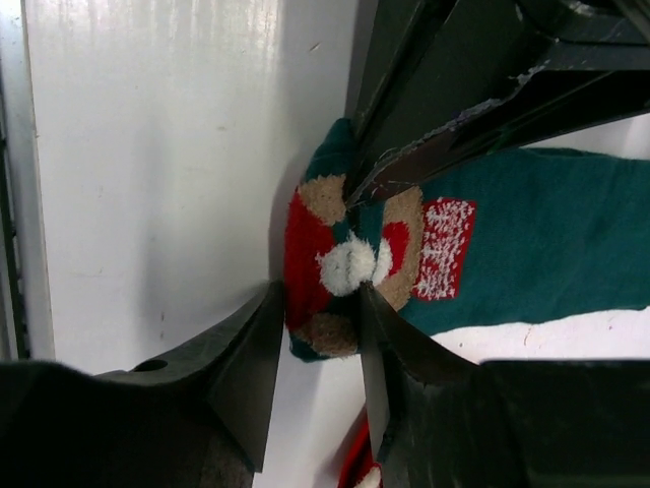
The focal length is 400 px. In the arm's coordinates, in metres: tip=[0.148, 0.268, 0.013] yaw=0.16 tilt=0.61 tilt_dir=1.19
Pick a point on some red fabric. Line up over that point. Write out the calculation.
Red fabric: at (308, 236)
Where the gripper would land: (318, 291)
Offset right in the image ≈ -0.005 m
Offset up in the image ≈ 0.025 m
Image right, in the arm's axes = (cos(yaw), sin(yaw)) = (cos(0.16), sin(0.16)) = (0.987, 0.159)
Image up, in the arm's axes = (-sin(yaw), cos(yaw)) = (-0.159, 0.987)
Move = offset right × image right + offset up × image up = -0.005 × (0.987, 0.159) + 0.025 × (-0.159, 0.987) = (-0.009, 0.024) m
New position = tip + move = (0.148, 0.268) + (-0.009, 0.024) = (0.139, 0.292) m
Distance to move = √((-0.009)² + 0.024²) = 0.026 m
Lined up before the move (within 0.02 m)? 0.026 ≥ 0.02, so no
